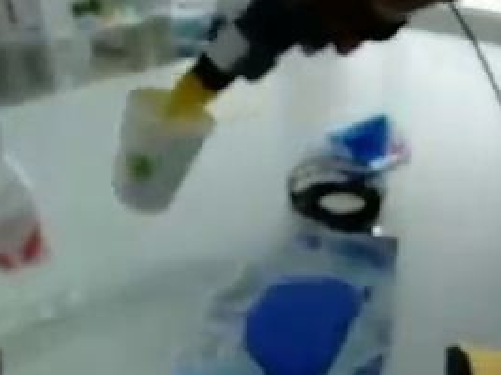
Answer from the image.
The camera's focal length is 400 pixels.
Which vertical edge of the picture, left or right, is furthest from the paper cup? Right
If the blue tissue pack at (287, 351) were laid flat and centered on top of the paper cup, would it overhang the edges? Yes
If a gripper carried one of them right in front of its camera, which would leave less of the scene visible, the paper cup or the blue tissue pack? The blue tissue pack
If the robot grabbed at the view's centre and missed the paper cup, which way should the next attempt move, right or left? Left
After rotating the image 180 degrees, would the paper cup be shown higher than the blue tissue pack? No
